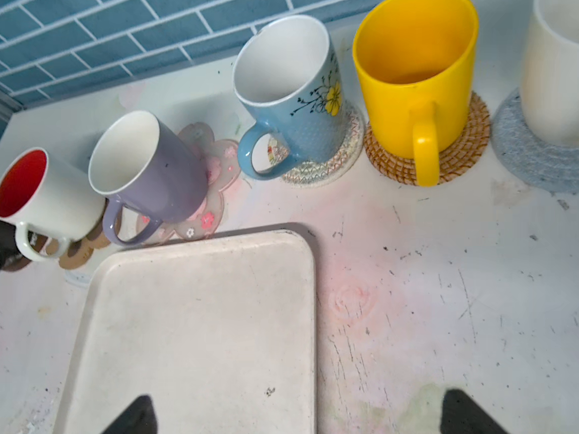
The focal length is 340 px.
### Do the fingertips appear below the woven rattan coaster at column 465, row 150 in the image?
Yes.

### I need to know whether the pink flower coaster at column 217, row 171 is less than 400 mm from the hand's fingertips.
Yes.

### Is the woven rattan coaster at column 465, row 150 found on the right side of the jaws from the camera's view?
Yes.

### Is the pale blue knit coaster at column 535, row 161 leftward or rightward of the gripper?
Right.

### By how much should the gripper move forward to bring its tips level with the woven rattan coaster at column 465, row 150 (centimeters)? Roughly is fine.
~22 cm.

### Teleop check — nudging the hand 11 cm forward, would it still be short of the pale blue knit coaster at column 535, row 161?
Yes.

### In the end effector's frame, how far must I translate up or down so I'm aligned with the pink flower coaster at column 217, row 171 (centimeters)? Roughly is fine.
Down by 5 cm.

